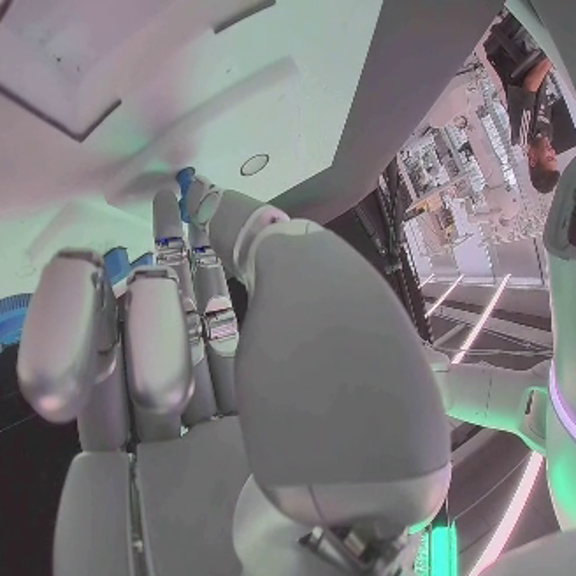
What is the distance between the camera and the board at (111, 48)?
Around 3.3 cm.
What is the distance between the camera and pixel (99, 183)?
Around 8.6 cm.
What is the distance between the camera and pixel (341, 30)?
Around 8.4 cm.
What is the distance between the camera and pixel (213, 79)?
Around 7.5 cm.
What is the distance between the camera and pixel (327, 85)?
Around 11.7 cm.
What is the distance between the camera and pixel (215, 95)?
Around 8.3 cm.
